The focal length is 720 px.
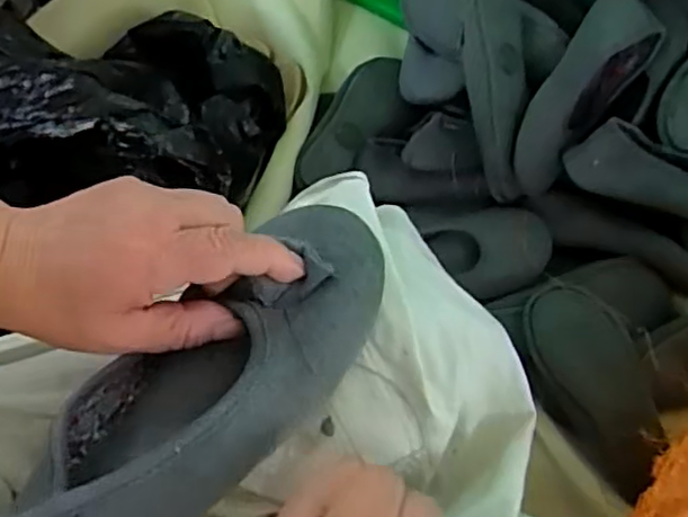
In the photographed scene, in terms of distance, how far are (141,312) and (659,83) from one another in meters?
0.658

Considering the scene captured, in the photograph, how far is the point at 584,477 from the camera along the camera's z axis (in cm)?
77.0

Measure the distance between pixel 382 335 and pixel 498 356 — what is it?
0.301 ft

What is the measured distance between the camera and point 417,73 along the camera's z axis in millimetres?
881

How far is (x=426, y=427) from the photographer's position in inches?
14.99

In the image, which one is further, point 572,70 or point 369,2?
point 369,2

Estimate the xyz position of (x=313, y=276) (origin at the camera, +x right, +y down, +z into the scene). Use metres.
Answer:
(-0.015, 0.009, 0.356)

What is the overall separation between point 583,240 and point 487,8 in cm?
28.4

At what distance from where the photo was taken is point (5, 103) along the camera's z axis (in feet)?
2.131

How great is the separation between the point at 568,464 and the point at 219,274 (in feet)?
1.911

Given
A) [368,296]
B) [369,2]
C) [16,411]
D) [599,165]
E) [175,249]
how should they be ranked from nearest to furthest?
[175,249] < [368,296] < [16,411] < [599,165] < [369,2]

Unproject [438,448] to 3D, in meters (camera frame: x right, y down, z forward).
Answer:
(0.051, 0.103, 0.390)

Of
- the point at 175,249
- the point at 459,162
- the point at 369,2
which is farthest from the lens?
the point at 369,2

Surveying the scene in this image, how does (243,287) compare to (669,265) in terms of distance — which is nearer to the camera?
(243,287)

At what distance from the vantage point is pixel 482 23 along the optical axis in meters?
0.784

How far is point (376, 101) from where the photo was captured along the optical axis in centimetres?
89.5

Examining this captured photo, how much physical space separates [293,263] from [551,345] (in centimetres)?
48.9

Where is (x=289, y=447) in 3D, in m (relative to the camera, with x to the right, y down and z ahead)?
(-0.027, 0.096, 0.370)

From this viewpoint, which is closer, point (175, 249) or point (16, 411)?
point (175, 249)

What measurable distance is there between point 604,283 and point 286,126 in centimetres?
40.6

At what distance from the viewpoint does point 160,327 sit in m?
0.344

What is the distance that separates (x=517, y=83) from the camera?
2.592ft

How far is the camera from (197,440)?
316mm
